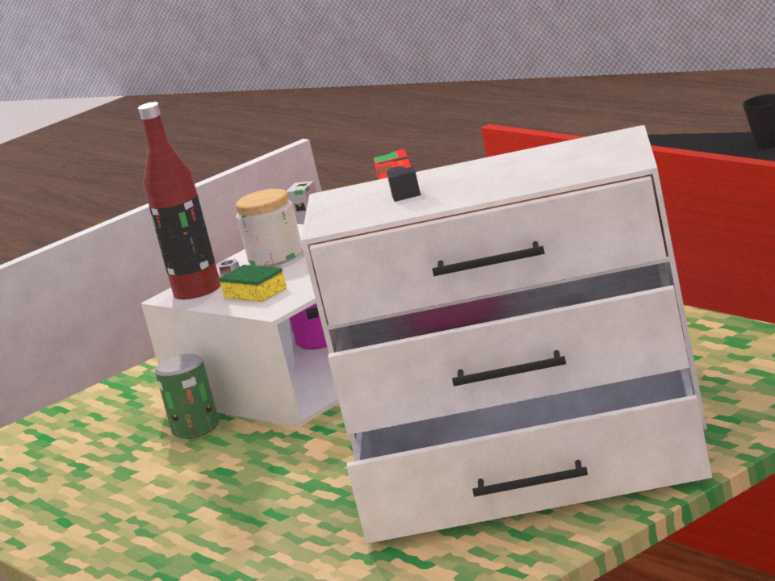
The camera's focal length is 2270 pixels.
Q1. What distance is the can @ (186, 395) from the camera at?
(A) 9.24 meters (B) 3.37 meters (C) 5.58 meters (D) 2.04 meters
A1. (B) 3.37 meters

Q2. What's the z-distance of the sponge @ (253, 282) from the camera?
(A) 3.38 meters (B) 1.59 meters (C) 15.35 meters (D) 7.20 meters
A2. (A) 3.38 meters

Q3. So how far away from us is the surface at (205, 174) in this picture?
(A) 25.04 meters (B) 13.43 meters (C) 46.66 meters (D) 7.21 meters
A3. (D) 7.21 meters

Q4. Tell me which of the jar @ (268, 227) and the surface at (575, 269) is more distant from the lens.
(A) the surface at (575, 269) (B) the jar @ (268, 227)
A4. (B) the jar @ (268, 227)

